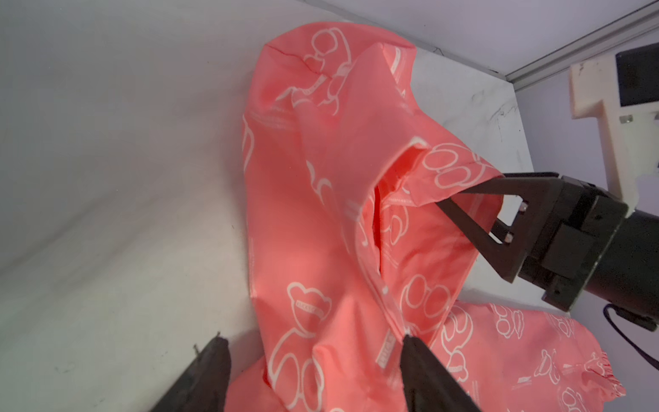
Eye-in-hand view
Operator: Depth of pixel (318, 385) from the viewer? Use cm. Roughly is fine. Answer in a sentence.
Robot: The depth is 16 cm.
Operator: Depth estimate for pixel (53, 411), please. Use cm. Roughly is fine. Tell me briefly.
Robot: Estimated at 13 cm.
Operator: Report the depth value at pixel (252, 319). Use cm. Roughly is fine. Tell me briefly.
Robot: Roughly 18 cm from the viewpoint.
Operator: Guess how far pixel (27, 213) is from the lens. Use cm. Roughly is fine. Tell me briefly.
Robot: Around 13 cm.
